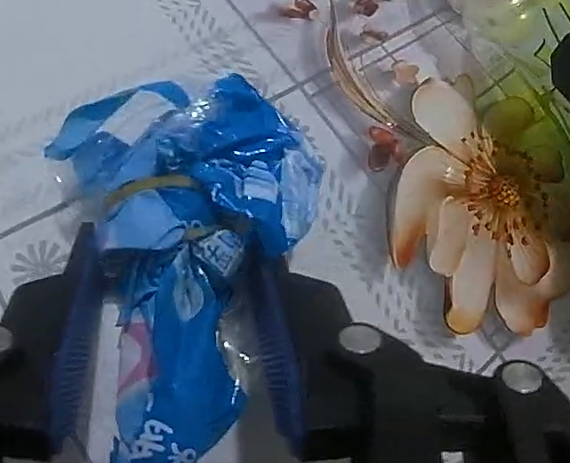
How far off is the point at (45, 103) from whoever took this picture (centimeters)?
13.8 cm

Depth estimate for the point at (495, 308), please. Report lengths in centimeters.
14.8 cm

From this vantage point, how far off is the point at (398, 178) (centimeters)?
15.5 cm

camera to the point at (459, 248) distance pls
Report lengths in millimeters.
152 mm

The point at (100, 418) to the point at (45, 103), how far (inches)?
3.4 in

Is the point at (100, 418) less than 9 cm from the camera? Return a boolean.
false

